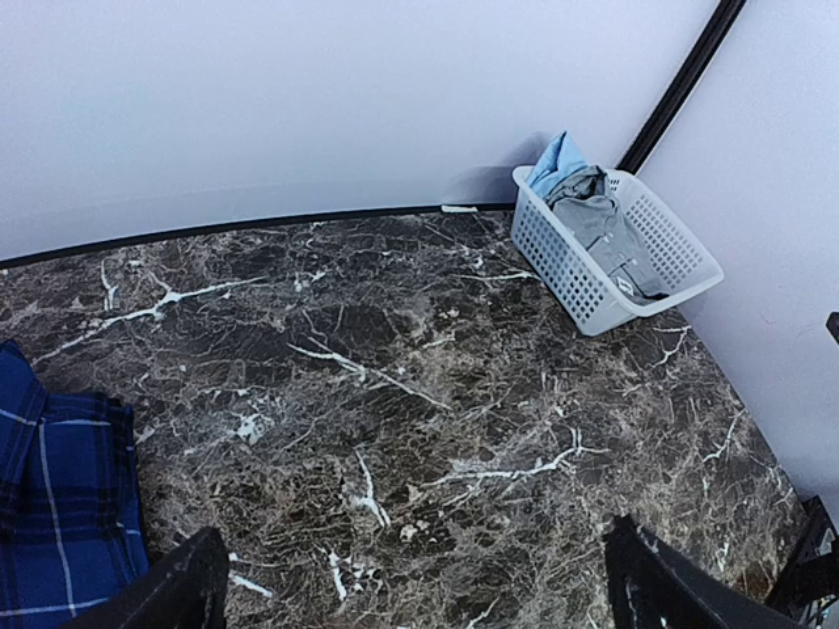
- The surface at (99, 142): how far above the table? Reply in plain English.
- Relative to the table, the height of the surface at (99, 142) is 11.6 centimetres.
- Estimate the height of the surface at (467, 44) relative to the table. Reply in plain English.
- Relative to the table, the height of the surface at (467, 44) is 23.9 centimetres.
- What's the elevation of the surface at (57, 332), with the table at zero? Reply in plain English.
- The surface at (57, 332) is 0.0 centimetres above the table.
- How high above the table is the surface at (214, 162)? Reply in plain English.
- Relative to the table, the height of the surface at (214, 162) is 7.5 centimetres.
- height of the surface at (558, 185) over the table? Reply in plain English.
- Measured up from the table, the surface at (558, 185) is at 9.8 centimetres.
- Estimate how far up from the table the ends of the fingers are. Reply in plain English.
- The tool tip's height over the table is 26.1 centimetres.
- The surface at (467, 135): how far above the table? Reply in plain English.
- The surface at (467, 135) is 10.9 centimetres above the table.
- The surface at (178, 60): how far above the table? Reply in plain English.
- Measured up from the table, the surface at (178, 60) is at 19.7 centimetres.
